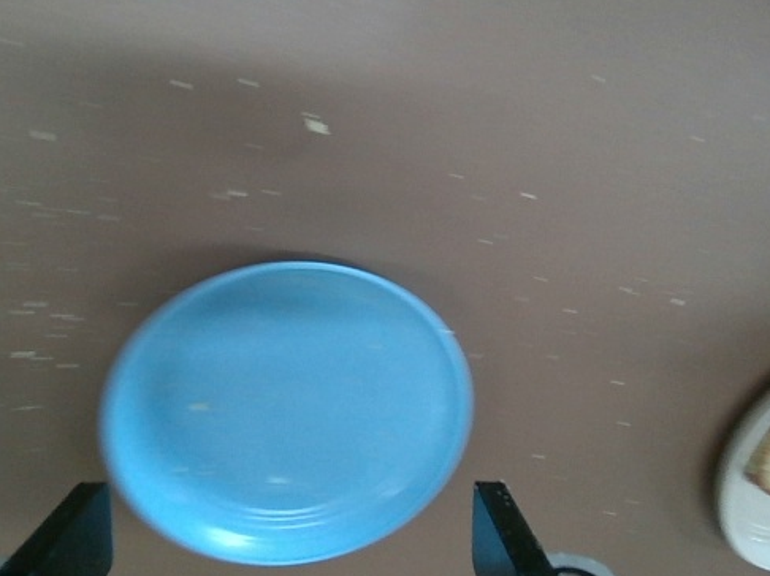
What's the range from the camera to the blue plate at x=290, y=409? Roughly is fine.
Close to 36 centimetres.

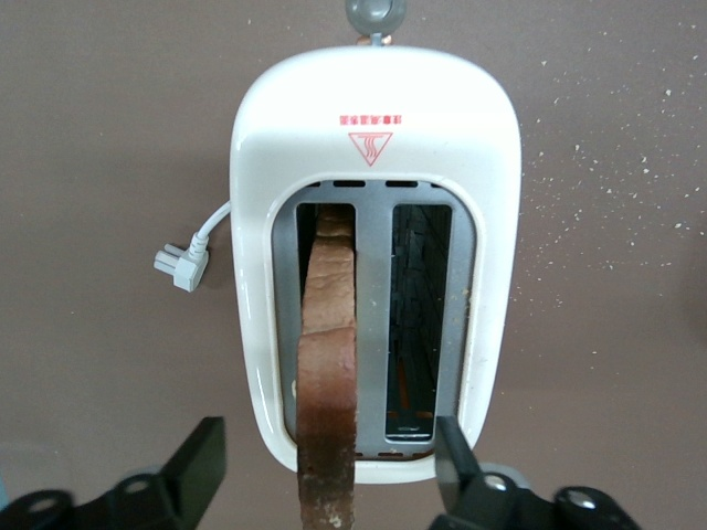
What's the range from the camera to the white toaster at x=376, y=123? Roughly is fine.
Close to 17 centimetres.

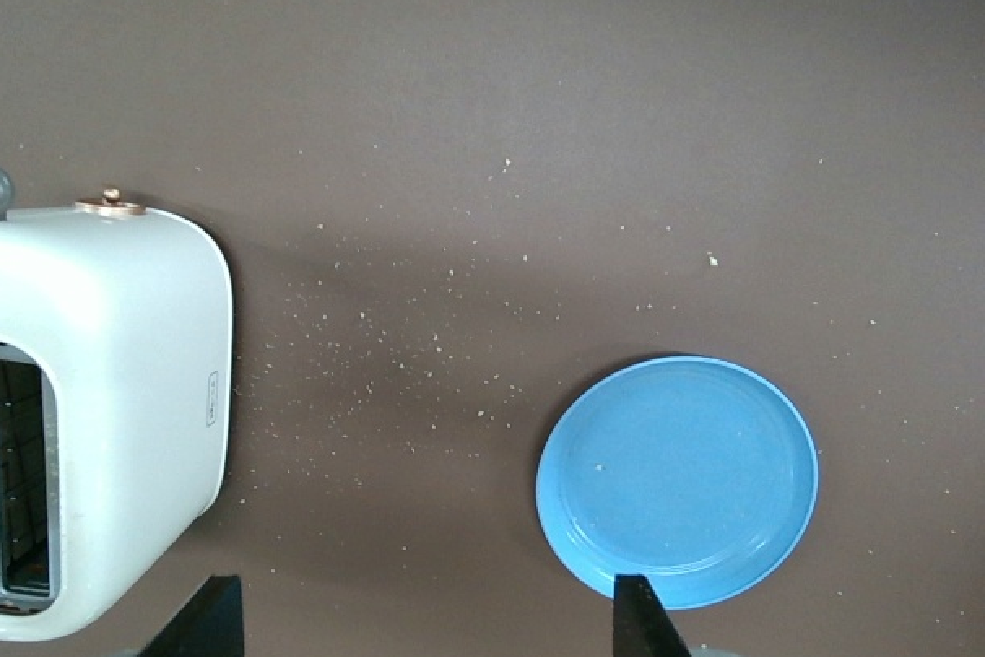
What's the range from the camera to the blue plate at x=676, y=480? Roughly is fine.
Close to 46 centimetres.

